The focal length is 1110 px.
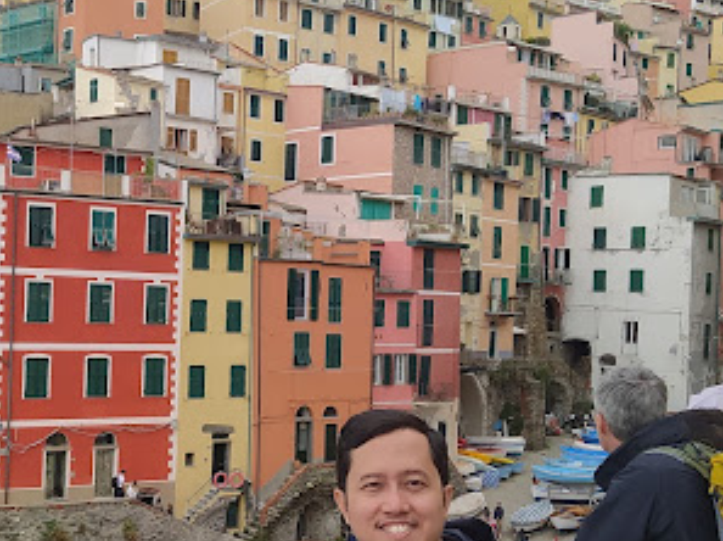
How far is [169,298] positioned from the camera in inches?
1160

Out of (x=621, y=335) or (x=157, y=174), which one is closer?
(x=157, y=174)

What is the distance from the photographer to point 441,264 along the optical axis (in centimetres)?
3967

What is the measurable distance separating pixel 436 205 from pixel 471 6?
82.2 ft

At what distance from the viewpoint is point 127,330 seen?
28.5m

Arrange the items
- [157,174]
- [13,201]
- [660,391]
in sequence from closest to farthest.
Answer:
[660,391]
[13,201]
[157,174]

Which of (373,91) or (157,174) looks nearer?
(157,174)

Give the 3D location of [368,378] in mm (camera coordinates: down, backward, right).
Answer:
(3358, -34462, 194)

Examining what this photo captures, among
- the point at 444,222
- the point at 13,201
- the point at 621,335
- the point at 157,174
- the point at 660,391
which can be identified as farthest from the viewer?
the point at 621,335

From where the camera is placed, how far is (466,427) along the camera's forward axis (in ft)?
146

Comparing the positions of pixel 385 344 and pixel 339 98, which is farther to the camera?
pixel 339 98

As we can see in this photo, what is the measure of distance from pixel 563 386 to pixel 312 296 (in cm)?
2009

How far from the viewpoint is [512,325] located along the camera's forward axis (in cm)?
4836

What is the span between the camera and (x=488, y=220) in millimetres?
48215

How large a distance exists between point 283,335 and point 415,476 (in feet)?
96.1

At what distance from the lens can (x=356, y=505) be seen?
121 inches

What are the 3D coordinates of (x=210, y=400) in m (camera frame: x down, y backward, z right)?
(3.62, -30.37, -4.19)

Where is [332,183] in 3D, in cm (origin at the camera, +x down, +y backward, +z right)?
(-335, -4339, -118)

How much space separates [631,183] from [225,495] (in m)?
27.7

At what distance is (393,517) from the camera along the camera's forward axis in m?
2.99

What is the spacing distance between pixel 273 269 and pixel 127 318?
5.10 metres

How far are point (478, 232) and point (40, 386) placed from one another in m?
24.7

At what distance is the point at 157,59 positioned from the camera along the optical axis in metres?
43.8
